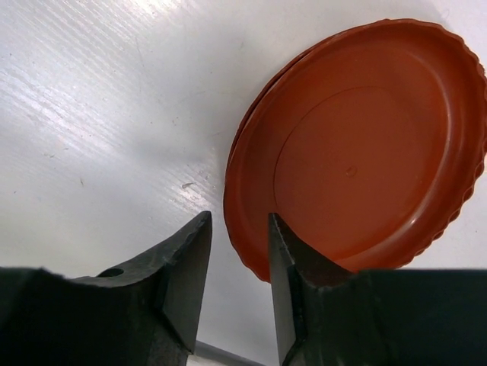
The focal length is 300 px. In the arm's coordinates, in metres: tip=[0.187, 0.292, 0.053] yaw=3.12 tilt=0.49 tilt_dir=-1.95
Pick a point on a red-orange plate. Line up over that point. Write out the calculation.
Red-orange plate: at (359, 144)
Spot straight below the gripper: (233, 200)
Offset right in the picture ≈ 0.083 m
Offset up in the picture ≈ 0.023 m
Picture right, in the arm's axes = (cos(yaw), sin(yaw)) = (cos(3.12), sin(3.12)) = (-1.000, 0.022)
Picture up, in the arm's axes = (-sin(yaw), cos(yaw)) = (-0.022, -1.000)
Move = offset right · picture right + offset up · picture up = 0.083 · (-1.000, 0.022) + 0.023 · (-0.022, -1.000) = (-0.084, -0.021) m
Target = tip + move = (0.187, 0.292) + (-0.084, -0.021) = (0.103, 0.271) m
Length of the move = √((-0.084)² + (-0.021)²) = 0.087 m
Lined up before moving (within 0.02 m)? 0.087 ≥ 0.02, so no
